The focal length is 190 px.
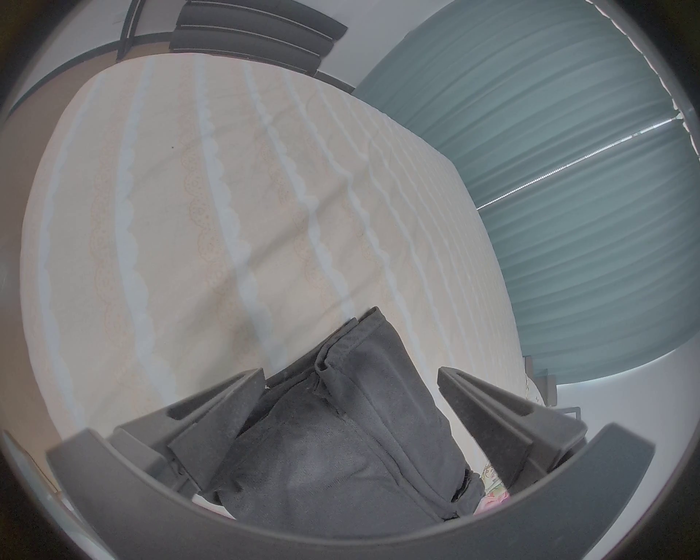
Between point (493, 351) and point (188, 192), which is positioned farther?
point (493, 351)

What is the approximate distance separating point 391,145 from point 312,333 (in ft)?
1.51

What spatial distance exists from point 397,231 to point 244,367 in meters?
0.25

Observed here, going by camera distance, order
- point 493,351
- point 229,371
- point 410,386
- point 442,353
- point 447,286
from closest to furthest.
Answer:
point 229,371, point 410,386, point 442,353, point 447,286, point 493,351

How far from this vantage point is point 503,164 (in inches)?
37.29

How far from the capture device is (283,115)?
201mm

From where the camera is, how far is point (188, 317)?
0.317 ft

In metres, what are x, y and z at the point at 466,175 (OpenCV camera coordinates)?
(0.873, -0.774, 1.148)

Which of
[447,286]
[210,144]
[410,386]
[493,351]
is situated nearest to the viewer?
[210,144]

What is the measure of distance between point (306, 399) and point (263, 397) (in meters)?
0.03

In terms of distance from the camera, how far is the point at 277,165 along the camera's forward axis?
172 millimetres

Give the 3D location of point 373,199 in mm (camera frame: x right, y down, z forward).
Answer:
(35, -115, 258)

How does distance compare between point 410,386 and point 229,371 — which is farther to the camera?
point 410,386

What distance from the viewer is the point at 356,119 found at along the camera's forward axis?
333 millimetres

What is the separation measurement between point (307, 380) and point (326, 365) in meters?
0.02

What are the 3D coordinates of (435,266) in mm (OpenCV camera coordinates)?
(154, -24, 320)

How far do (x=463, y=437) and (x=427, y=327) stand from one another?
25.6 centimetres

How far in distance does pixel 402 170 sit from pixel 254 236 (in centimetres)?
36.8

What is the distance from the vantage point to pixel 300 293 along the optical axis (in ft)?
0.50

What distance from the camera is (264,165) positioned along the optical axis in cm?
16.2

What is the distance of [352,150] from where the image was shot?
0.27m

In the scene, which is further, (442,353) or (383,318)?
(442,353)

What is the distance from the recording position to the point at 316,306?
159 mm
